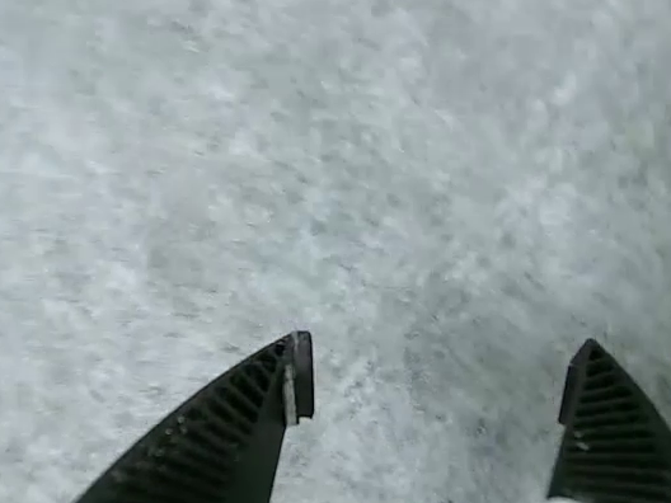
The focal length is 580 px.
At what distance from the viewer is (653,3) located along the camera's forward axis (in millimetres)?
172

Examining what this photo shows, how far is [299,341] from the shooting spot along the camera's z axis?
0.125m

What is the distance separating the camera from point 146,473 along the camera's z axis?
0.087m

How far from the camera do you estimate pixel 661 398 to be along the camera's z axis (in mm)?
187

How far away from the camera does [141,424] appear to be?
20.4 cm

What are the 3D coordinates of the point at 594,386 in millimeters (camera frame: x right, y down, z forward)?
(47, 25, 106)

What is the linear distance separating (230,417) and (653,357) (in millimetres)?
147

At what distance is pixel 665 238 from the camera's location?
18.1cm

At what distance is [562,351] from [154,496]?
0.472ft

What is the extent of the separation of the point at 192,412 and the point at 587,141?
0.470 feet

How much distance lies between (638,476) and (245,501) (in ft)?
0.198

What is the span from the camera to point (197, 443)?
94 mm

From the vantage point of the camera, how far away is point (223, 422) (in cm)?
9.9

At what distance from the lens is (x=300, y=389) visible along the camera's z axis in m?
0.122

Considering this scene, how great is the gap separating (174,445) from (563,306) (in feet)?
0.446

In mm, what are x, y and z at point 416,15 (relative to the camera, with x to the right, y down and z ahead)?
(25, -72, 178)

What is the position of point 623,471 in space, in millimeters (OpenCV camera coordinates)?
(42, 32, 85)

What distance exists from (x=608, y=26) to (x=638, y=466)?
13.8cm
